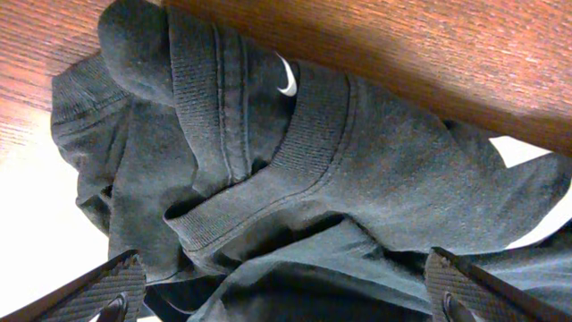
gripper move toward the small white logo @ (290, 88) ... Right by 0.002m / up by 0.049m / forward by 0.039m
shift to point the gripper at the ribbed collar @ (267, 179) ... Left by 0.007m / up by 0.013m
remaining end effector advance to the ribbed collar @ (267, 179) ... 0.033m
